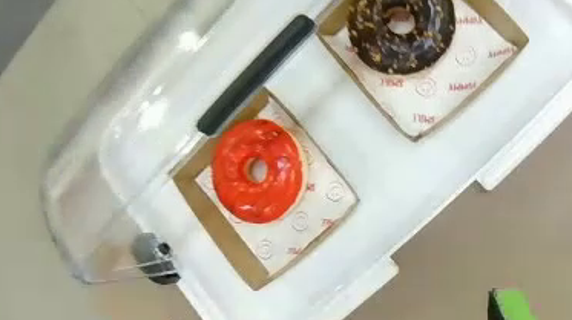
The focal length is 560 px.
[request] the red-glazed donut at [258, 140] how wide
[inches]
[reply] I'd estimate 3.4 inches.
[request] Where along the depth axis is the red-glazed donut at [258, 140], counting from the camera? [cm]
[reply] The depth is 49.3 centimeters.
